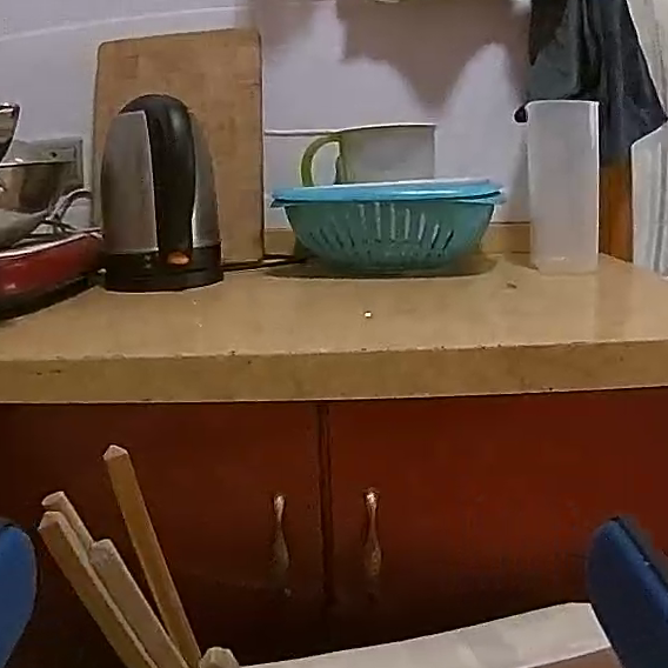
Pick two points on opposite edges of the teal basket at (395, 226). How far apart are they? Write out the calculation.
Actual size ≈ 23.0 cm
Edge pixels: (294, 230), (486, 226)
Size in pixels = √((486 - 294)² + (230 - 226)²) = 192 px
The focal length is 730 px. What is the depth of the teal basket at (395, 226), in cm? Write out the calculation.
Depth = focal length × actual size / size in pixels = 730 × 23.0 / 192 = 87.4 cm
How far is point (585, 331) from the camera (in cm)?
55.0
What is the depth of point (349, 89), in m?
1.042
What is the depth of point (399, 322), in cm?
61.3
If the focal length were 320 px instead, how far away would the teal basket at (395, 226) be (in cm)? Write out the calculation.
Depth = focal length × actual size / size in pixels = 320 × 23.0 / 192 = 38.3 cm
